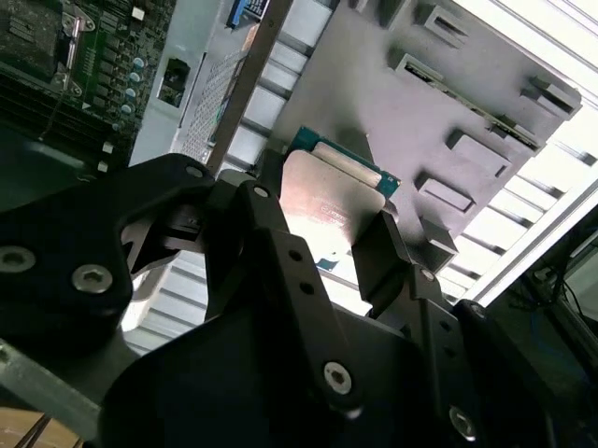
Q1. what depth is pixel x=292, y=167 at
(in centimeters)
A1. Approx. 14.0 cm.

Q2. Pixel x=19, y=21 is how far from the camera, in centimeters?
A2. Approx. 28.3 cm.

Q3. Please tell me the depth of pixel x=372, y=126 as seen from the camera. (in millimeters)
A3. Approx. 328 mm.

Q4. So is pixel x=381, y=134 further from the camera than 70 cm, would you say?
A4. No.

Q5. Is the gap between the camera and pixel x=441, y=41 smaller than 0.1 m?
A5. No.

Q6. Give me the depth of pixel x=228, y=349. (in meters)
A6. Approx. 0.069 m.

